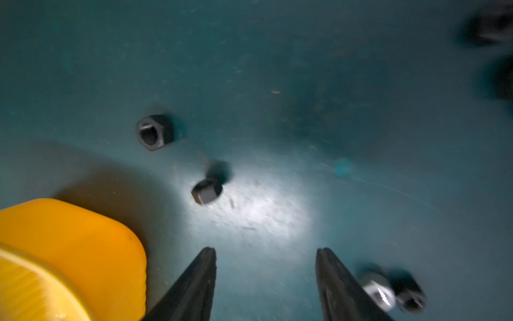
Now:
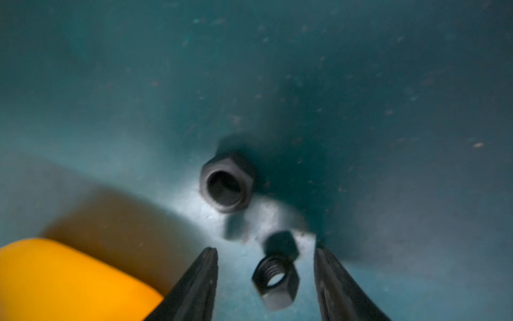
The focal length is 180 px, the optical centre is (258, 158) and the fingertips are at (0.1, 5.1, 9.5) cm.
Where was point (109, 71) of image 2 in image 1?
[86, 78]
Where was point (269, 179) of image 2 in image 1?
[179, 129]
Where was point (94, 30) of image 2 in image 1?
[76, 55]
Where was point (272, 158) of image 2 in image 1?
[178, 115]
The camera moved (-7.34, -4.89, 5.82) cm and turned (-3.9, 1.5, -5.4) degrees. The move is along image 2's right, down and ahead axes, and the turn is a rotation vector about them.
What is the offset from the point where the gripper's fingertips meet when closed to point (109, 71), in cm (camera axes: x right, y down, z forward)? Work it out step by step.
Match in image 1: (86, 78)
Lens distortion: small
Corrected for the turn = (86, 78) rotated by (3.9, -1.5, 5.4) degrees = (80, 43)
Parallax in x = 80 - 109 = -29 px
Pixels from centre = 80 - 258 = -178 px
Depth = (focal length * move right - pixels from centre * move ahead) / parallax = (180 * (-7.34) - (-178) * 5.82) / (-29) = (-1321.2 - (-1035.96)) / (-29) = -285.24 / (-29) = 9.8 cm
Right of the camera ≈ -8.1 cm
Down from the camera ≈ -4.4 cm
Offset = (right, down, depth) - fingertips = (-8.1, -4.4, 9.8) - (0.1, 5.1, 9.5) = (-8.2, -9.5, 0.3) cm
Would closing now pinch that exact spot? no
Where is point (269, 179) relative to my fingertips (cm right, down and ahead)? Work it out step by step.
Match in image 1: (179, 129)
Lens distortion: small
Corrected for the turn = (179, 129) rotated by (3.9, -1.5, 5.4) degrees = (176, 108)
Parallax in x = 176 - 269 = -93 px
Pixels from centre = 176 - 258 = -82 px
Depth = (focal length * move right - pixels from centre * move ahead) / parallax = (180 * (-7.34) - (-82) * 5.82) / (-93) = (-1321.2 - (-477.24)) / (-93) = -843.96 / (-93) = 9.1 cm
Right of the camera = (x - centre x) * depth / focal length = (269 - 258) * 9.1 / 180 = 0.6 cm
Down from the camera = (y - centre y) * depth / focal length = (179 - 158) * 9.1 / 180 = 1.1 cm
Offset = (right, down, depth) - fingertips = (0.6, 1.1, 9.1) - (0.1, 5.1, 9.5) = (0.5, -4.0, -0.4) cm
Would closing now pinch that exact spot? no
